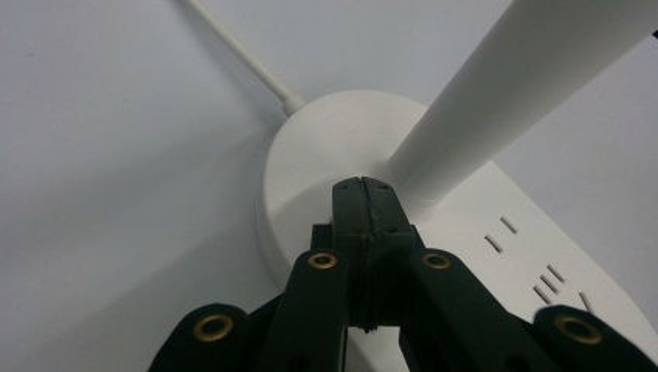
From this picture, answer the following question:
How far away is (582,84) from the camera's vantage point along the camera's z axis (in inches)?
2.57

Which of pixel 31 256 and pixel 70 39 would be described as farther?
pixel 70 39

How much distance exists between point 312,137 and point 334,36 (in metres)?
0.106

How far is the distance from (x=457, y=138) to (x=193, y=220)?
3.88 inches

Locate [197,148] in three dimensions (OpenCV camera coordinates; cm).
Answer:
(-5.5, -1.6, 14.3)

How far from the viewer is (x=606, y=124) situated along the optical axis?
0.238m

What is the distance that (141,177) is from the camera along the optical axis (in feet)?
0.430

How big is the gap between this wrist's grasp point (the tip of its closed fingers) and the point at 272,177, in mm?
31

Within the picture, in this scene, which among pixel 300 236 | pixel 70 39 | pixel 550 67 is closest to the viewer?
pixel 550 67

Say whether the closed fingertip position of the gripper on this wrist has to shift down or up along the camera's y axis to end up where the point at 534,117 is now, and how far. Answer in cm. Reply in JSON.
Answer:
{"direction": "up", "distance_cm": 2.2}

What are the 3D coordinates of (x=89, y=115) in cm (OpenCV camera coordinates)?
(-9.8, -2.9, 13.7)

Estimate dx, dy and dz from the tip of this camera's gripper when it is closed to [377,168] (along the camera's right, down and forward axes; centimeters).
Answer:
(0.8, -1.3, 1.3)

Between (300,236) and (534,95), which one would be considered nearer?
(534,95)

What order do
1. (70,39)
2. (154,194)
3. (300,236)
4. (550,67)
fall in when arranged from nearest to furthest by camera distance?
(550,67)
(300,236)
(154,194)
(70,39)

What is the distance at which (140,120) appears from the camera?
0.467 ft

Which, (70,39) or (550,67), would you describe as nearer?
(550,67)

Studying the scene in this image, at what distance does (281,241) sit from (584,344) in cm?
7.6

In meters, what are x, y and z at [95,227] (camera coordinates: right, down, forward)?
(-0.083, 0.015, 0.119)

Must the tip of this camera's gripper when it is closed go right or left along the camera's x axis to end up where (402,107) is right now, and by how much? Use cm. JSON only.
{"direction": "right", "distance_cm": 2.2}

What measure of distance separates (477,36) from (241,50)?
17.9 centimetres

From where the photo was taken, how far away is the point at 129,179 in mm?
130

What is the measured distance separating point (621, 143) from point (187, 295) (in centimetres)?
28.7

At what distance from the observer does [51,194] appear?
0.120m

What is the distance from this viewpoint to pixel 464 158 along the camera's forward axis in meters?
0.087

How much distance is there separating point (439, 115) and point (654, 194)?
0.740 ft

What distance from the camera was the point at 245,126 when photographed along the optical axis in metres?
0.155

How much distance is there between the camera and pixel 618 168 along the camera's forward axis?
21.8 cm
